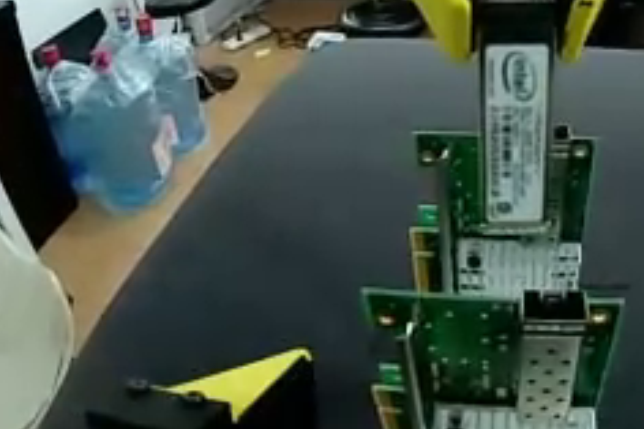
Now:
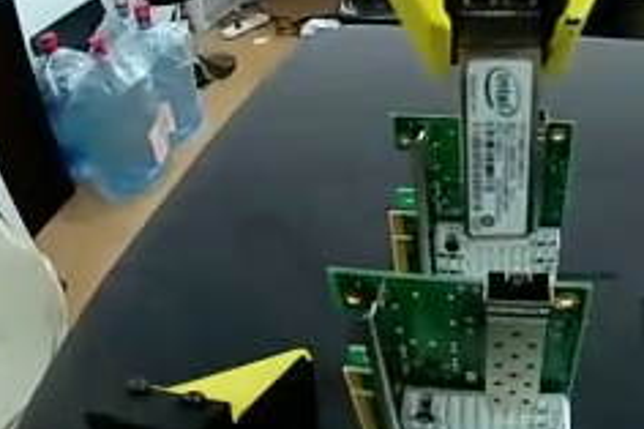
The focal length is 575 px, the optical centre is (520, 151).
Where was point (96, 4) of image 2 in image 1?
[98, 16]
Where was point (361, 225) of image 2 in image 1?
[370, 236]
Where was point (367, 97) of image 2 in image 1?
[374, 109]
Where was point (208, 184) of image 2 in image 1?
[218, 197]
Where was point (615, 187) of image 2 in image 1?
[625, 196]
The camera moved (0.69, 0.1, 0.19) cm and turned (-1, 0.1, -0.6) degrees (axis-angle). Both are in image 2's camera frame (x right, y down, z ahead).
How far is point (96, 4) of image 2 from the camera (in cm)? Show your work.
Same point in image 1: (98, 16)
Lens distortion: too large to triangulate
Depth ≈ 181.4 cm
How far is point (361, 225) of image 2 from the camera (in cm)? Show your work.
Same point in image 1: (370, 236)
Lens distortion: small
With the camera's turn undone = (370, 236) rotated by (1, -0.1, 0.6) degrees = (368, 224)
Shift in x = 368 - 361 = 7 px, too small to triangulate
Depth ≈ 37.0 cm
